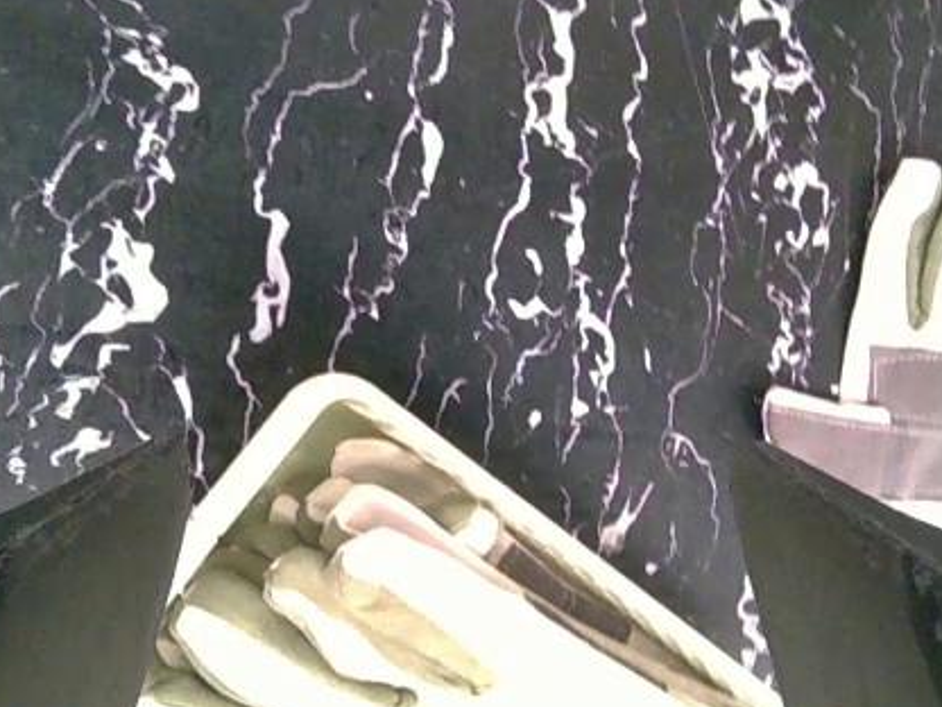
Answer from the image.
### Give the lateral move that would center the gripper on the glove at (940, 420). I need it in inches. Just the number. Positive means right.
+9.3

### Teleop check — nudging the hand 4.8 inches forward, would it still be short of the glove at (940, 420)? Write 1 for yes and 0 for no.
1

